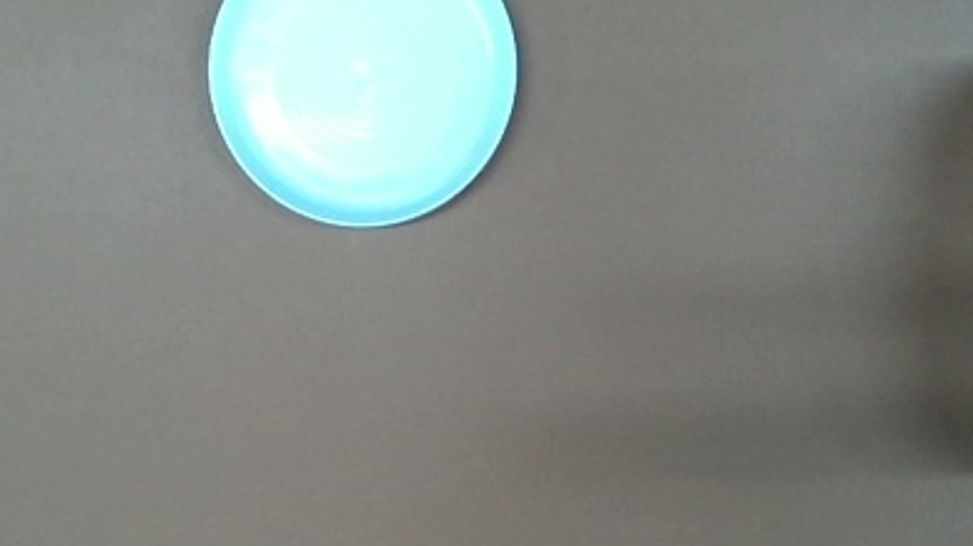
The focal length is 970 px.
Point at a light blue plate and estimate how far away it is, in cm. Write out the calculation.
Position in the image: (361, 40)
Endpoints: (209, 68), (515, 68)
Size in pixels = 515 - 209 = 306 px
Physical size ≈ 18.5 cm
Depth = focal length * physical size / size in pixels = 970 * 18.5 / 306 = 58.6 cm
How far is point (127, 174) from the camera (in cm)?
61.0
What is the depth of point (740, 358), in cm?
60.5
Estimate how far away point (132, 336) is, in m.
0.623
